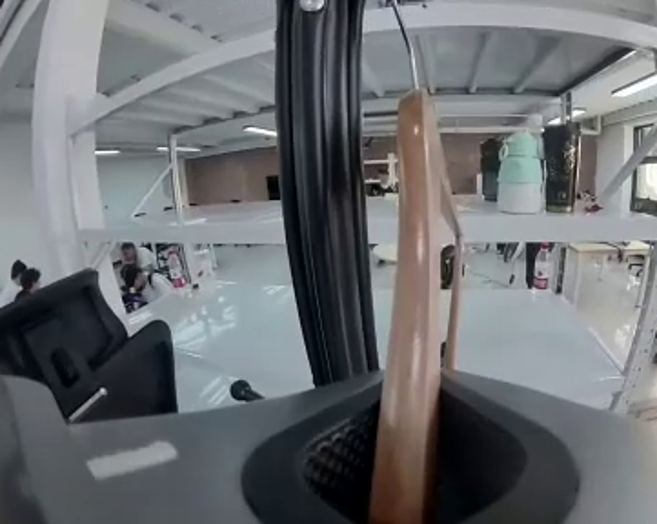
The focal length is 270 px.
[request] Can you tell if point [241, 20] is closer to the camera than point [346, 202]?
[reply] No
[request] Please report the distance between the lens and point [353, 333].
[reply] 175 mm
[request] Say the depth of point [576, 368].
[reply] 511 mm
[request] Depth reading at point [555, 237]?
[reply] 376 mm
[request] How far from the camera would you say point [592, 262] is?
[reply] 3032 mm
[request] Say the depth of point [561, 277].
[reply] 842 mm
